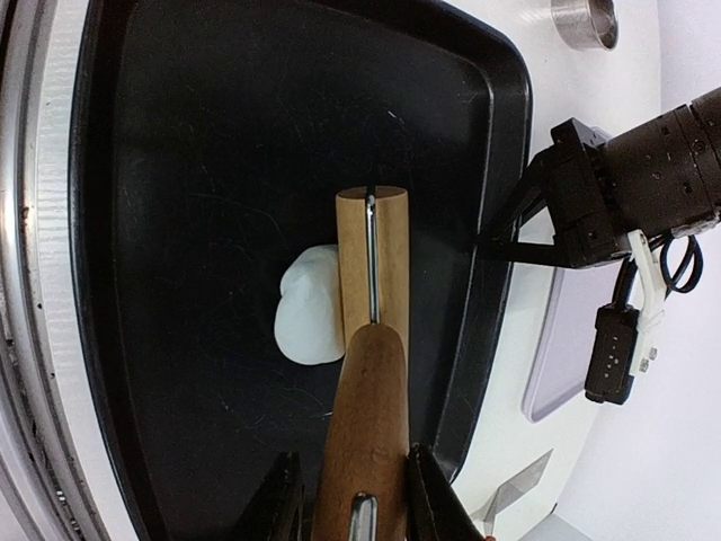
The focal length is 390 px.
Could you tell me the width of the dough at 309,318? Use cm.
In reality, the dough at 309,318 is 2.9 centimetres wide.
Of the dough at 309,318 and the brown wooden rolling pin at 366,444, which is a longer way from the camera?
Checking the dough at 309,318 against the brown wooden rolling pin at 366,444, the farther from the camera turns out to be the dough.
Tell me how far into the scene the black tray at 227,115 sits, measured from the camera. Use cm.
The range from the camera to the black tray at 227,115 is 14.8 centimetres.
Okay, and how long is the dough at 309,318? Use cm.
In real life, the dough at 309,318 is about 5.4 centimetres long.
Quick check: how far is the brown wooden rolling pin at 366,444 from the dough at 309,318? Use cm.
The real-world distance between the brown wooden rolling pin at 366,444 and the dough at 309,318 is approximately 8.6 centimetres.
